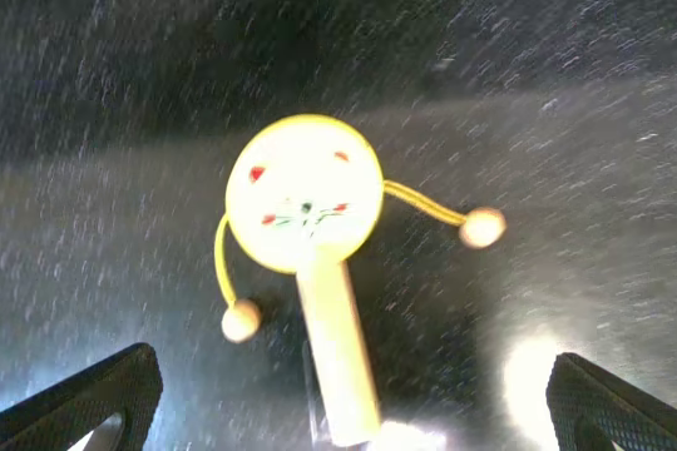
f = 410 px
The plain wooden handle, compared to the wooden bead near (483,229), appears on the left side in the image.
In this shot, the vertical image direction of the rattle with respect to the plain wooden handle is up.
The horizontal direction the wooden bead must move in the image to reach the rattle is left.
